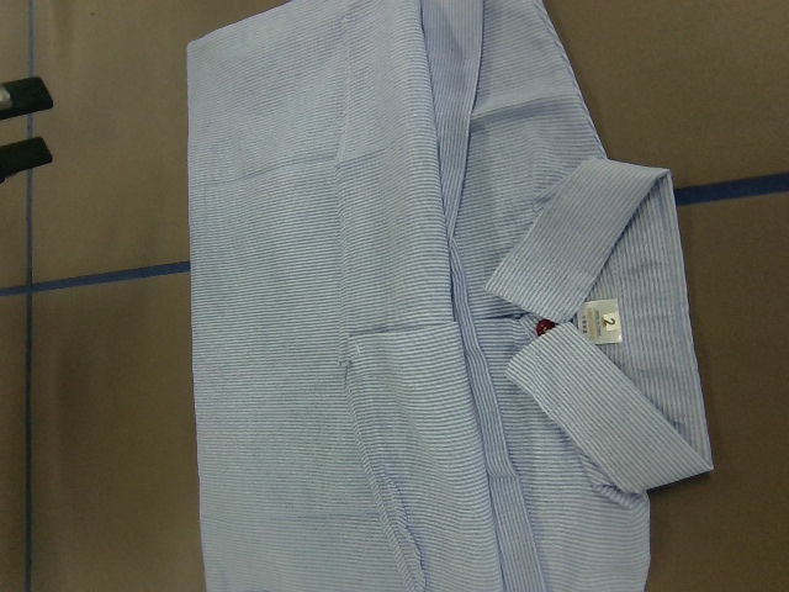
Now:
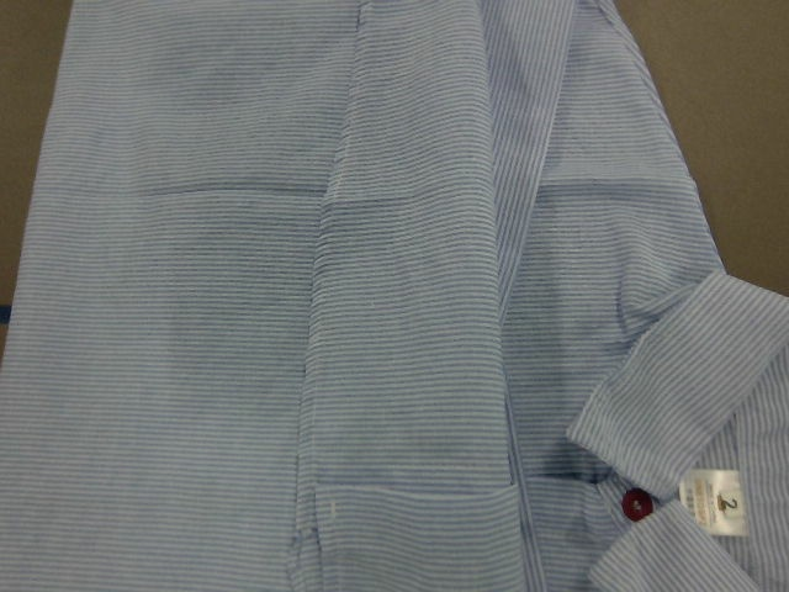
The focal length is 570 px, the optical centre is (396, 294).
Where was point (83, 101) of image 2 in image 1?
[203, 126]
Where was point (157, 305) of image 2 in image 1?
[260, 246]
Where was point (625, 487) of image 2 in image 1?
[537, 319]
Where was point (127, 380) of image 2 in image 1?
[252, 294]
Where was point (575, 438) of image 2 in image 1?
[489, 289]
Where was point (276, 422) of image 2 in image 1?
[331, 306]
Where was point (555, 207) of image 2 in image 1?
[483, 133]
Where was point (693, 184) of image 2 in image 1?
[578, 93]
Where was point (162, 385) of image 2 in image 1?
[269, 293]
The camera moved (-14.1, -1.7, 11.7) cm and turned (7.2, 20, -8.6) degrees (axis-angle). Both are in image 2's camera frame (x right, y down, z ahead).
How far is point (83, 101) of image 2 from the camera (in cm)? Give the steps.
Same point in image 1: (203, 126)
Lens distortion: small
Without the rotation = (203, 126) rotated by (-7.2, -20, 8.6) degrees = (-18, 129)
Parallax in x = -18 − 83 = -101 px
Pixels from centre = -18 − 396 = -414 px
Depth = (focal length × move right − pixels from centre × move ahead) ÷ parallax = (570 × (-14.1) − (-414) × 11.7) ÷ (-101) = (-8037 − (-4843.8)) ÷ (-101) = -3193.2 ÷ (-101) = 31.6 cm
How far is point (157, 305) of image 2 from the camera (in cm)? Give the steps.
Same point in image 1: (260, 246)
Lens distortion: small
Without the rotation = (260, 246) rotated by (-7.2, -20, 8.6) degrees = (27, 277)
Parallax in x = 27 − 157 = -130 px
Pixels from centre = 27 − 396 = -369 px
Depth = (focal length × move right − pixels from centre × move ahead) ÷ parallax = (570 × (-14.1) − (-369) × 11.7) ÷ (-130) = (-8037 − (-4317.3)) ÷ (-130) = -3719.7 ÷ (-130) = 28.6 cm
